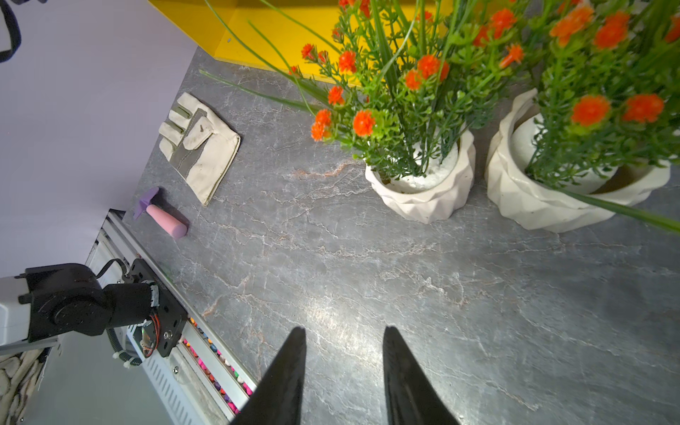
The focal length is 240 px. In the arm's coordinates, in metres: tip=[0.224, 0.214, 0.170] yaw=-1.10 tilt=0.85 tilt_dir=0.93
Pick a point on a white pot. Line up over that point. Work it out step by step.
White pot: at (539, 207)
Where the gripper would land: (415, 305)
Error right in the picture ≈ 0.094 m
Error up in the picture ≈ 0.066 m
Picture right, in the arm's axes = (cos(yaw), sin(yaw)) = (cos(-1.10), sin(-1.10)) = (0.454, -0.891)
Picture up, in the arm's axes = (-sin(yaw), cos(yaw)) = (0.891, 0.454)
Move = error right · picture right + error up · picture up = 0.094 · (0.454, -0.891) + 0.066 · (0.891, 0.454) = (0.101, -0.054) m
Target = tip + move = (0.224, 0.214) + (0.101, -0.054) = (0.325, 0.160) m
Length of the move = √(0.101² + (-0.054)²) = 0.115 m
Lined up before moving (within 0.02 m)? 0.115 ≥ 0.02, so no
